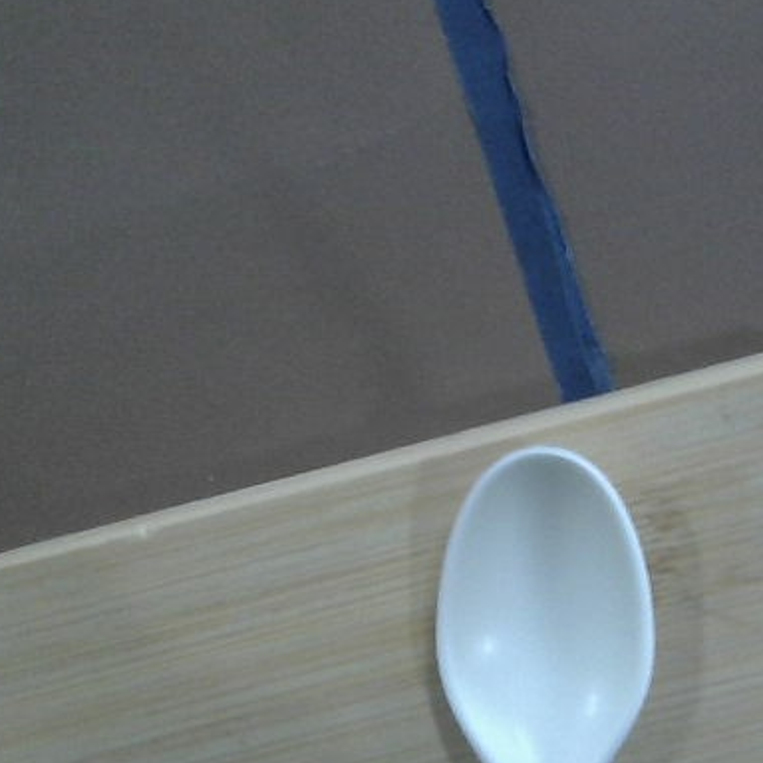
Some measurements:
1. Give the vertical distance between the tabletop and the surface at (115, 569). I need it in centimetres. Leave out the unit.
1.5
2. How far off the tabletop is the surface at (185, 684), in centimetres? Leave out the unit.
1.5
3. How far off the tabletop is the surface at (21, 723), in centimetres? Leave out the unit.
1.5
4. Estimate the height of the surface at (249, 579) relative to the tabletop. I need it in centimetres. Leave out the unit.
1.5
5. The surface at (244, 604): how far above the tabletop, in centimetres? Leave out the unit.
1.5
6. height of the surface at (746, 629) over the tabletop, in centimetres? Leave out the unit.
1.7
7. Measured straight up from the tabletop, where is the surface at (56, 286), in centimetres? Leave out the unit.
0.0
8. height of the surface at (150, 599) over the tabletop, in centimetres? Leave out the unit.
1.5
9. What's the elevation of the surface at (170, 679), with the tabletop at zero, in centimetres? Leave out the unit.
1.5
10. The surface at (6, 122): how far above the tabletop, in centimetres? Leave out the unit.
0.0
